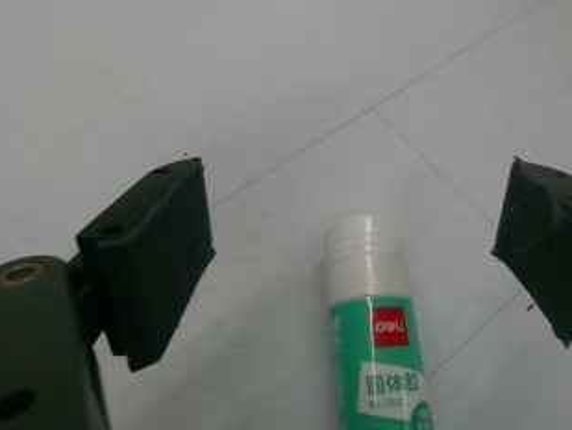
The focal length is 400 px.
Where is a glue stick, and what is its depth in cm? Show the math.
Location: (378, 341)
Opposite edges: (332, 337), (415, 327)
Apparent size = √((415 − 332)² + (337 − 327)²) = 84 px
Physical size ≈ 2.2 cm
Distance = focal length × physical size ÷ apparent size = 400 × 2.2 ÷ 84 = 10.5 cm
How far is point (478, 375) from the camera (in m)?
0.124
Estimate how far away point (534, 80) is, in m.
0.178
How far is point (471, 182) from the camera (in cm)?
15.4
